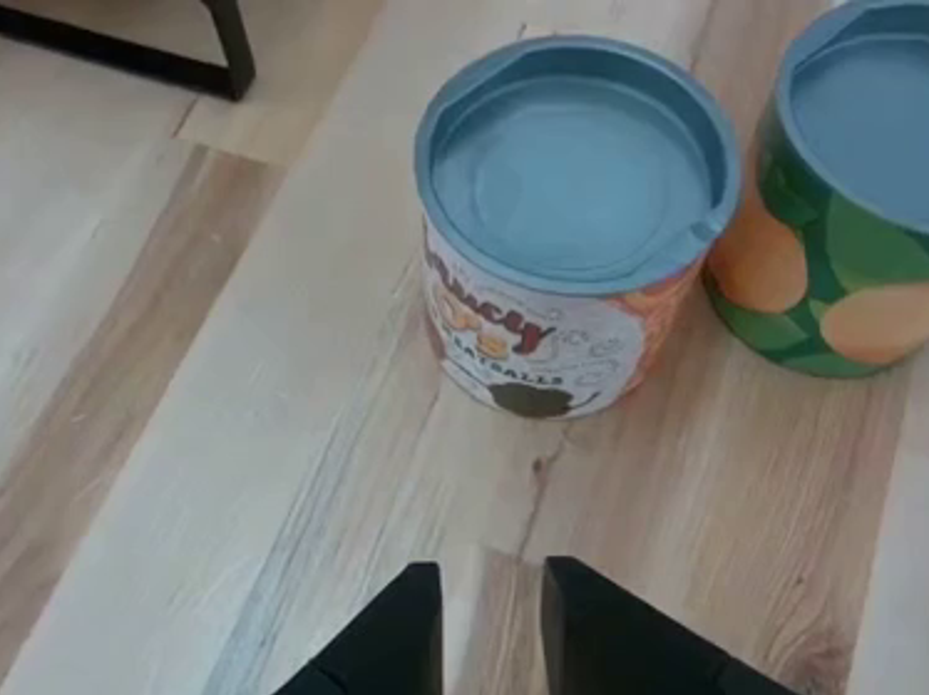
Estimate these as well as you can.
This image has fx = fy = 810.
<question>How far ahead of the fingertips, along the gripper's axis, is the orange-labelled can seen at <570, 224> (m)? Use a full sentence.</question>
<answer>Along the tool axis, the orange-labelled can seen at <570, 224> sits beyond the tool tip by 0.073 m.</answer>
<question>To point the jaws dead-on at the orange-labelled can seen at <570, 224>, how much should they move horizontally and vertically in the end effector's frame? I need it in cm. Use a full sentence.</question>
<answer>The alignment correction needed for the orange-labelled can seen at <570, 224> in gripper coordinates is 2.1 cm right and 4.4 cm up.</answer>
